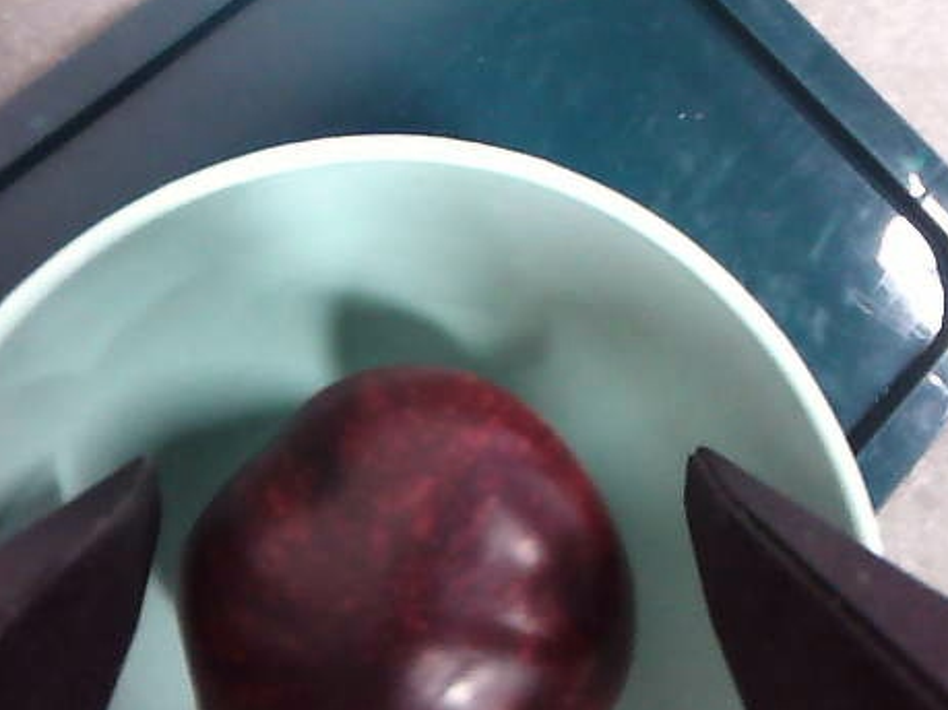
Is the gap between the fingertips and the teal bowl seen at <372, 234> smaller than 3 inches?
yes

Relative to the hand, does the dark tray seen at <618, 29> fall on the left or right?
right

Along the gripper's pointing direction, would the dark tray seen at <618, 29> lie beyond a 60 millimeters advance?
yes

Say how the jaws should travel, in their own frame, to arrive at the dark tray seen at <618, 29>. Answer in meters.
right by 0.039 meters, up by 0.047 meters, forward by 0.095 meters

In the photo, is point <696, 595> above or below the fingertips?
below

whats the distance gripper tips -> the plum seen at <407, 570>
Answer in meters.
approximately 0.019 meters

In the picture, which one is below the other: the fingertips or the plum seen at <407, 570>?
the plum seen at <407, 570>

